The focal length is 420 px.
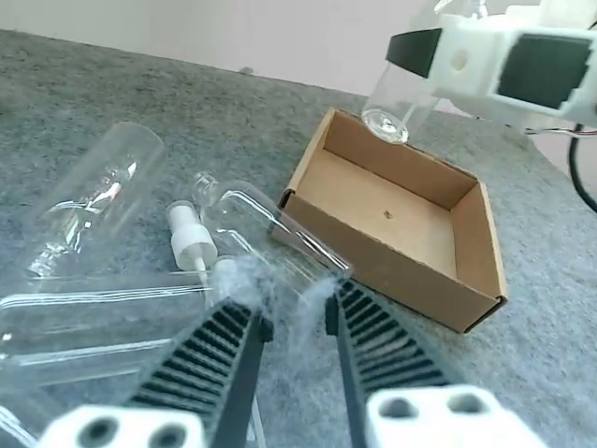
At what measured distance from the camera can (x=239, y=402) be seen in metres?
0.098

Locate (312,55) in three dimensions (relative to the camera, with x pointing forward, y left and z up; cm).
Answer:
(47.7, -1.5, 19.0)

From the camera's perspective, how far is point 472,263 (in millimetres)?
317

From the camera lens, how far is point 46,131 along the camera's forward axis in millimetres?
282

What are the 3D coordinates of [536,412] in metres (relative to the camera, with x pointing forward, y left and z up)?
(0.262, -0.147, -0.117)

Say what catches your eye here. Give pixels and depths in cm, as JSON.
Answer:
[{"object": "box", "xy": [467, 210], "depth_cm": 37.6}]

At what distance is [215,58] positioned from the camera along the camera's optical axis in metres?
0.438

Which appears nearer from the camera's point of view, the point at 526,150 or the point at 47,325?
the point at 47,325

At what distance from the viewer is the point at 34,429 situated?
0.161 m

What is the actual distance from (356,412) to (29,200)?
0.740 feet

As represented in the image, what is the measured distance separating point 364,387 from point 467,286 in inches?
7.80

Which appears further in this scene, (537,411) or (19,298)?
(537,411)

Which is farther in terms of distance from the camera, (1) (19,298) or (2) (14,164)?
(2) (14,164)

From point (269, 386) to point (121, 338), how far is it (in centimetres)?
7.5

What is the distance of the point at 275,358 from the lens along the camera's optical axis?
0.730ft

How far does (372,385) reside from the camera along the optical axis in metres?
0.089

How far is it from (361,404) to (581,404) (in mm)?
278

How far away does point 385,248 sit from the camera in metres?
0.271
